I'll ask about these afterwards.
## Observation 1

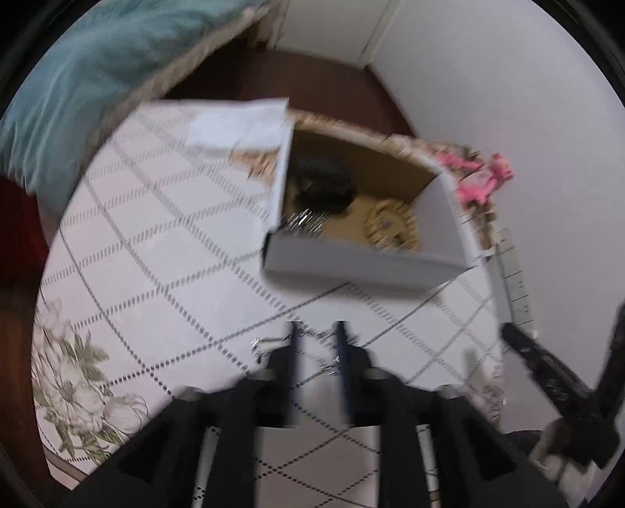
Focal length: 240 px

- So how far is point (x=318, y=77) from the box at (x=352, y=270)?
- 1.748 meters or so.
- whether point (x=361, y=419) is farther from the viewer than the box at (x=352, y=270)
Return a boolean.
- False
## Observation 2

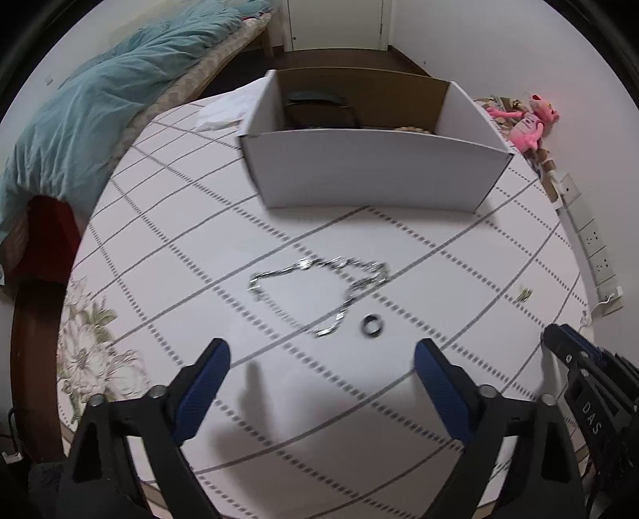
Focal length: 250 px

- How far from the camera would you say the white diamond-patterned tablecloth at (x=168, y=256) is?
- Looks like 0.171 meters.
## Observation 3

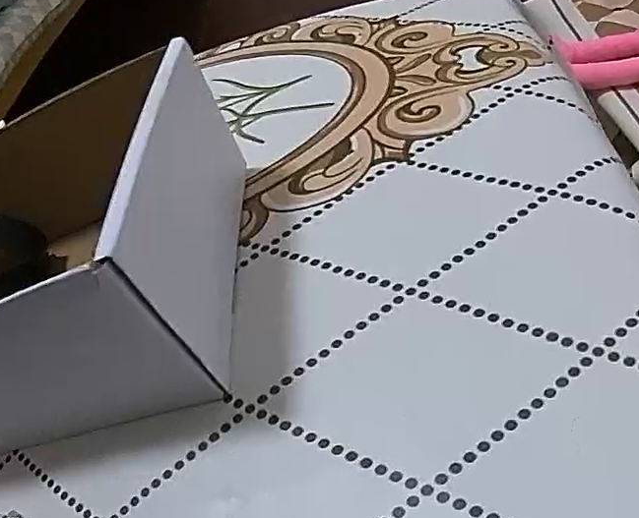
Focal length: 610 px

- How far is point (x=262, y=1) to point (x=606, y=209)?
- I get 1.635 meters.
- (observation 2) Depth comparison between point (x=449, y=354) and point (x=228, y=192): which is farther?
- Point (x=228, y=192), it's more distant.
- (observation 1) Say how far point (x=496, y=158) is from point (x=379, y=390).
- Just about 0.921 meters.
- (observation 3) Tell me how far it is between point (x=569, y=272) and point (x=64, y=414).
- Approximately 0.175 meters.
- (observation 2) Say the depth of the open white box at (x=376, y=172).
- Estimated at 0.148 meters.
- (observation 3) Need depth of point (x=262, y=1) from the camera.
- Maybe 1.630 meters.
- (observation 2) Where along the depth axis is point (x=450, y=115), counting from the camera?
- About 0.182 meters from the camera.
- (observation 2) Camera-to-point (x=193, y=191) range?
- Maybe 0.198 meters.
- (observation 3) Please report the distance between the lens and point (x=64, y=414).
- Estimated at 0.193 meters.
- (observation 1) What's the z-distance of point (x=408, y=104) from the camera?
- 1.217 meters.
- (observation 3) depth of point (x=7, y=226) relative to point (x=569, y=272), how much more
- 0.072 meters.
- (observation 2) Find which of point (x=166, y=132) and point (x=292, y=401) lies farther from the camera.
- That's point (x=166, y=132).
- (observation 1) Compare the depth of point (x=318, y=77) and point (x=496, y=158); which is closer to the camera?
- Point (x=496, y=158) is nearer the lens.
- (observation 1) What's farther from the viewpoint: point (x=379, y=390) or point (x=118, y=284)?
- That's point (x=118, y=284).
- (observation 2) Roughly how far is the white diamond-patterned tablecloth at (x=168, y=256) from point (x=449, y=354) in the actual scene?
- It comes to 0.219 meters.
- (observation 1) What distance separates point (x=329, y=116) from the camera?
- The camera is 1.100 meters from point (x=329, y=116).
